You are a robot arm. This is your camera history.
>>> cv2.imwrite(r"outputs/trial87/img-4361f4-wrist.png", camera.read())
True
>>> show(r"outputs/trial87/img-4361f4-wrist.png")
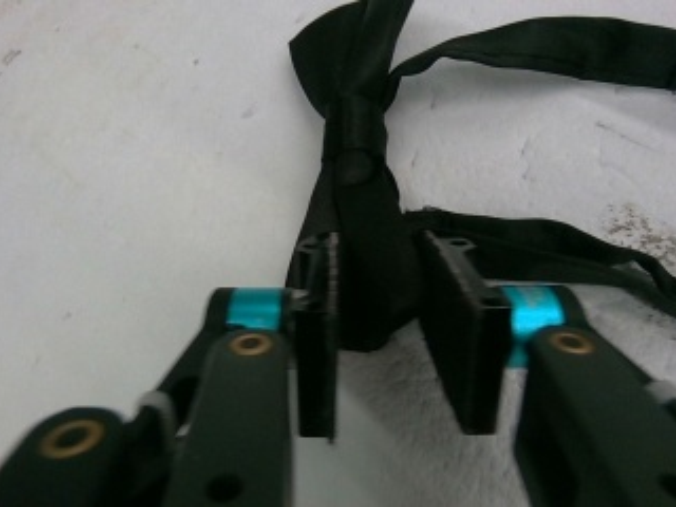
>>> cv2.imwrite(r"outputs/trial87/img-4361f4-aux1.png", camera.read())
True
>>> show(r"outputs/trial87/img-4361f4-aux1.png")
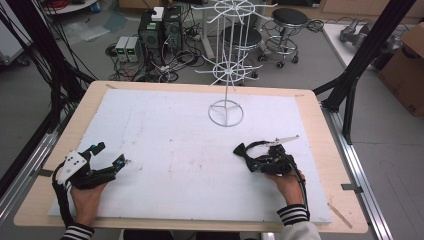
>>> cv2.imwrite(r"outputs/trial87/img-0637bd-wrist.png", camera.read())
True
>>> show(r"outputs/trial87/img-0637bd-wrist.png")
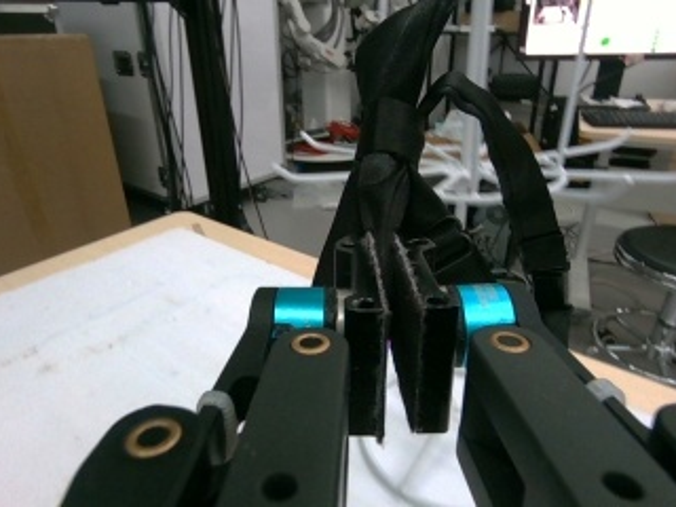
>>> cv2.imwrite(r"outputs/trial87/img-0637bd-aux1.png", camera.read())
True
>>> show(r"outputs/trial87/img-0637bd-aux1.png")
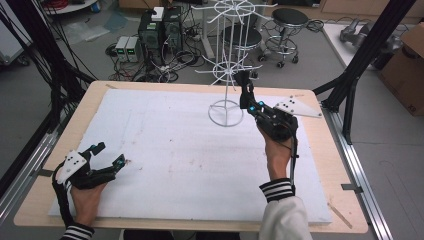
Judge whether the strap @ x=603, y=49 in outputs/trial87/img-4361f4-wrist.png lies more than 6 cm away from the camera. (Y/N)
Y
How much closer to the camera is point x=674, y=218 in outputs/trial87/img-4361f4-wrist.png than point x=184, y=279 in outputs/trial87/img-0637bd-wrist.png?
45 cm
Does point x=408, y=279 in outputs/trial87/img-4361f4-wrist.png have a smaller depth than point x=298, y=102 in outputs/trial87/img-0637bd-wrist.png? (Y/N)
Y
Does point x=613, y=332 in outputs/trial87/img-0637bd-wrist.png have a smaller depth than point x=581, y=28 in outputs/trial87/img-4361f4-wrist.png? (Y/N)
N
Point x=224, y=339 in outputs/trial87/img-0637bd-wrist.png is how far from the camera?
45 cm
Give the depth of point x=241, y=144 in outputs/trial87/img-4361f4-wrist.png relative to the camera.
14 cm
